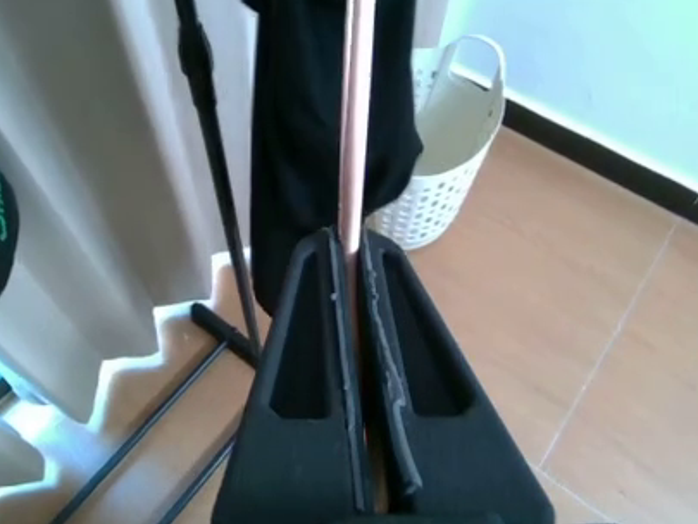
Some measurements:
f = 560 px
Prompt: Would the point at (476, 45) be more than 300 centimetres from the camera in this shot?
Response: No

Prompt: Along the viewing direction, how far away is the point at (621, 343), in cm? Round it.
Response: Roughly 133 centimetres from the viewpoint.

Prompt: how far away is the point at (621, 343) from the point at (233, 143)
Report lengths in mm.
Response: 966 millimetres or so.

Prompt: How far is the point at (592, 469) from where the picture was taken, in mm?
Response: Roughly 1167 millimetres.

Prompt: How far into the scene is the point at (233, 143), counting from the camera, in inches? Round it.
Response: Approximately 43 inches.

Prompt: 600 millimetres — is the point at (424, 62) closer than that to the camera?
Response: No

